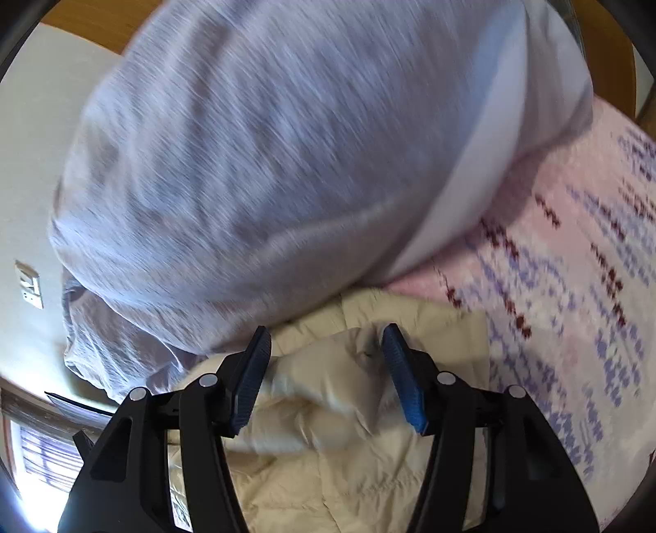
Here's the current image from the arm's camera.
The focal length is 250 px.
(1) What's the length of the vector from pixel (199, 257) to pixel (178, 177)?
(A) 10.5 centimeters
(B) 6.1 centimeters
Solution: (B) 6.1 centimeters
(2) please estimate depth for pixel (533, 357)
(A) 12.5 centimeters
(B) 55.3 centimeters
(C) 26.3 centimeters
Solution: (A) 12.5 centimeters
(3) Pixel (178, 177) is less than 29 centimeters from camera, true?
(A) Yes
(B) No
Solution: (A) Yes
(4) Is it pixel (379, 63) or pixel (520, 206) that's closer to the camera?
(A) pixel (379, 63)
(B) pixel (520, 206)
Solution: (A) pixel (379, 63)
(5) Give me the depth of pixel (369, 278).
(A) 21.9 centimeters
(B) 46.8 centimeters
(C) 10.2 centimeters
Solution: (A) 21.9 centimeters
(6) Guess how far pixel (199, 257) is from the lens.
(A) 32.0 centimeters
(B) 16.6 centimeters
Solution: (B) 16.6 centimeters
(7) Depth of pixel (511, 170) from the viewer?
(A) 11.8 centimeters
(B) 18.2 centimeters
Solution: (B) 18.2 centimeters
